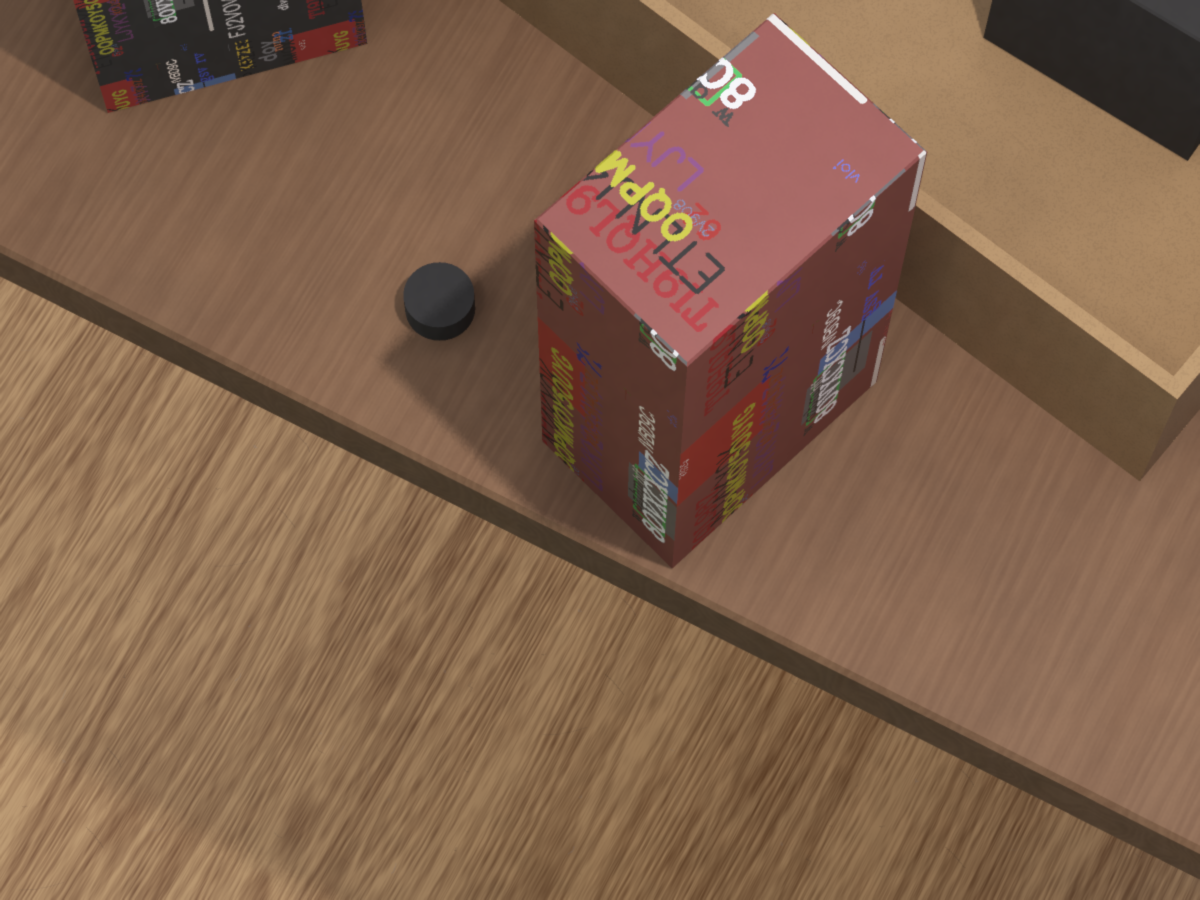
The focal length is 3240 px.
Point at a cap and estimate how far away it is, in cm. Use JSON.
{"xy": [439, 301], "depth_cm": 110.4}
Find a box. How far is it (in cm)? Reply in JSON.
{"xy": [721, 286], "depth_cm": 92.5}
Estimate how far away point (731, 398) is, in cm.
97.8
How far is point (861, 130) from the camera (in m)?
0.942
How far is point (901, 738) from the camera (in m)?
1.852
